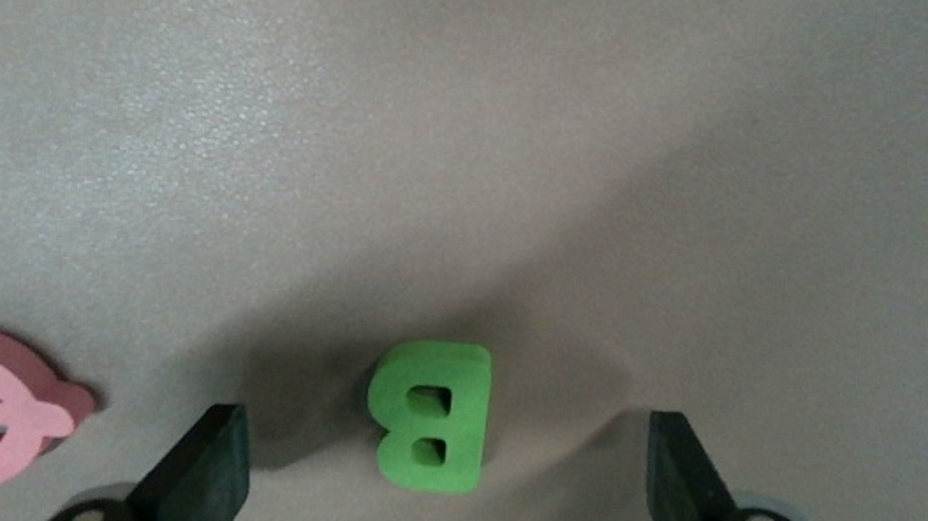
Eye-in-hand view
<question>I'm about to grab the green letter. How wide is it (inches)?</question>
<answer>about 0.9 inches</answer>
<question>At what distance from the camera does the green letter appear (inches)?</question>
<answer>about 5.7 inches</answer>
